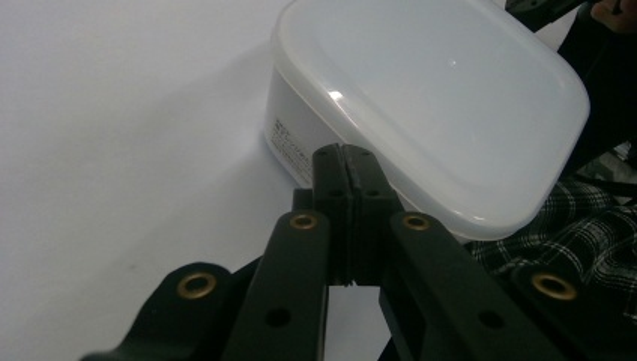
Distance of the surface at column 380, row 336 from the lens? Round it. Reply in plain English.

Along the camera's viewing axis, the surface at column 380, row 336 is 13 centimeters out.

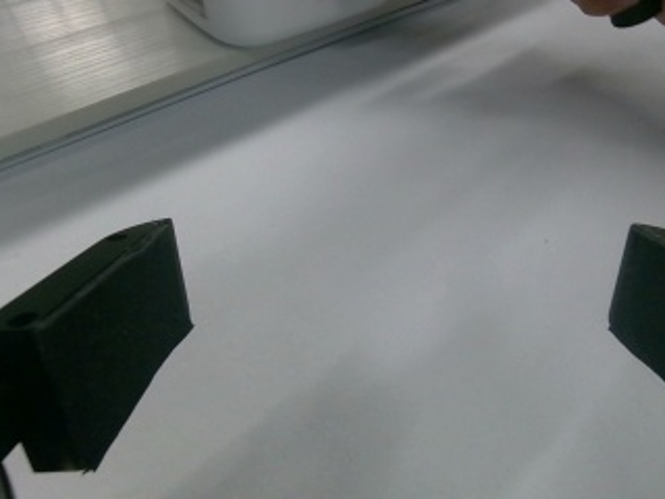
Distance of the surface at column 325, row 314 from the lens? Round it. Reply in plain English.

Along the camera's viewing axis, the surface at column 325, row 314 is 16 centimeters out.

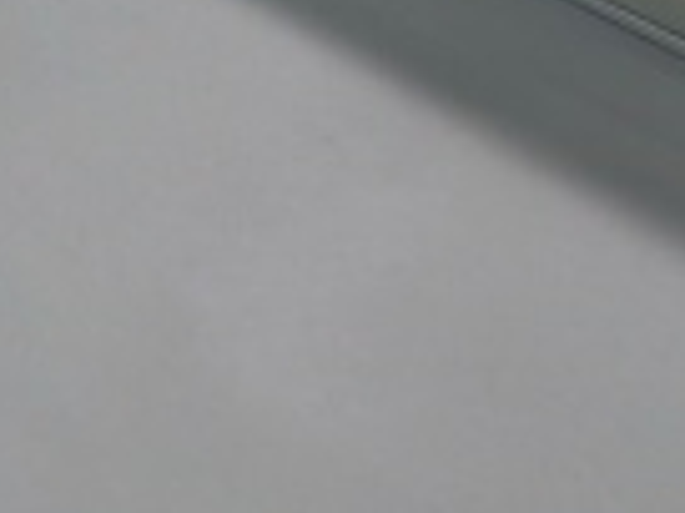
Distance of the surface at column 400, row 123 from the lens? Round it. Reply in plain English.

Along the camera's viewing axis, the surface at column 400, row 123 is 23 centimeters out.

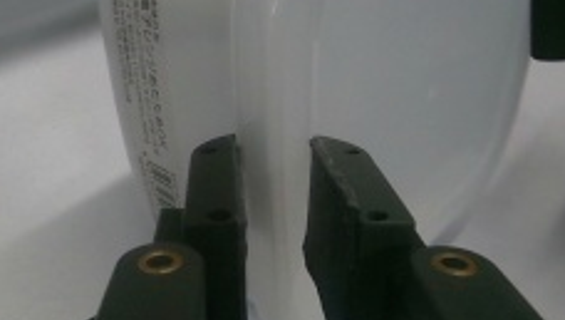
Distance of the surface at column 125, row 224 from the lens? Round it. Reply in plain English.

Along the camera's viewing axis, the surface at column 125, row 224 is 17 centimeters out.

